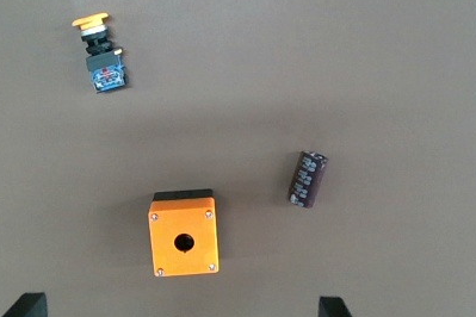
Input: Seen from the camera, is the motion right or left when the hand shifts sideways from where the small dark block seen at x=307, y=176 is to where the orange-capped button seen at x=102, y=57 is?
Output: left
Input: So that the arms' paths don't cross, which object should the left-hand arm in the image handle, the small dark block seen at x=307, y=176 or the orange-capped button seen at x=102, y=57?
Output: the orange-capped button
Input: Reading the photo row by row from the bottom, which of the small dark block seen at x=307, y=176 or the orange-capped button seen at x=102, y=57 would you reach first?
Output: the small dark block
